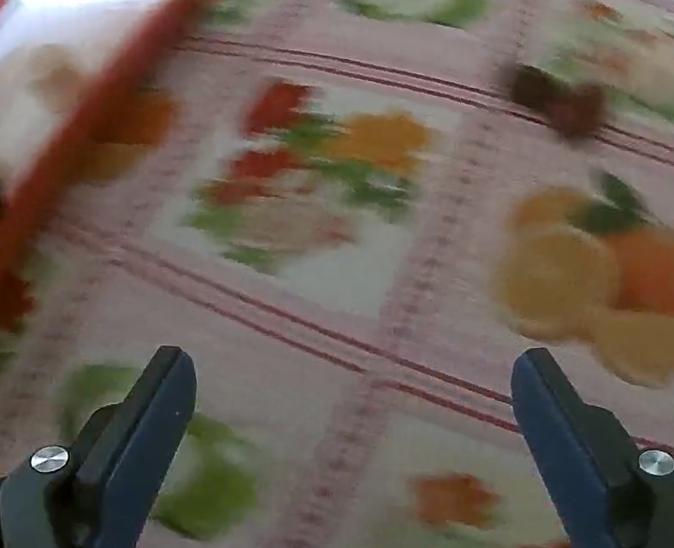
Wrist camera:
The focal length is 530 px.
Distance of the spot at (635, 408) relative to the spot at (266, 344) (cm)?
12.5 centimeters
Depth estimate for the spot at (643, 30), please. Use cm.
21.8 centimeters
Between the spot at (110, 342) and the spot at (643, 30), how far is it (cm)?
29.0 centimeters
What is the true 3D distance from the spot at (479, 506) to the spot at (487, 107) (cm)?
15.6 centimeters
